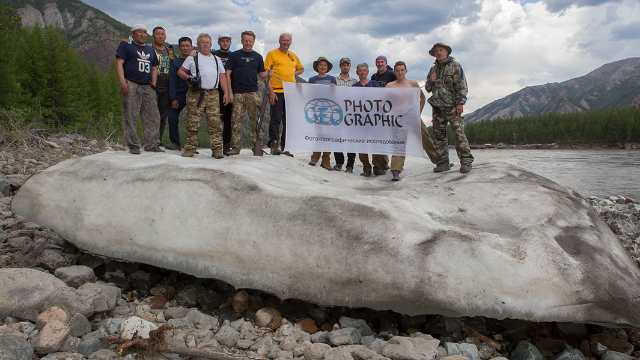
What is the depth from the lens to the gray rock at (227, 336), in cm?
360.2
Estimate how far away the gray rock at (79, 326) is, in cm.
330.5
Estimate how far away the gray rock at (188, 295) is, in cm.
440.6
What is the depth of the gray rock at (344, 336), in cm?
363.7
